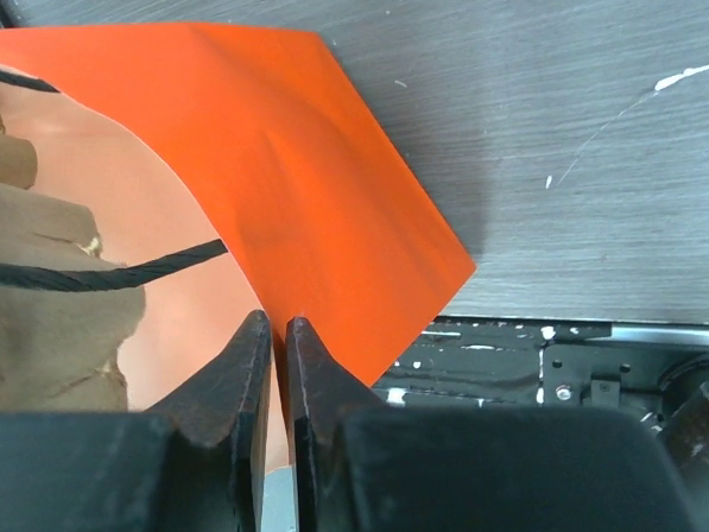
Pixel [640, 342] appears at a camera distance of 36.4 centimetres.
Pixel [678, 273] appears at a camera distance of 34.7 centimetres.
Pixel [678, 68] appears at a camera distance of 32.4 centimetres.
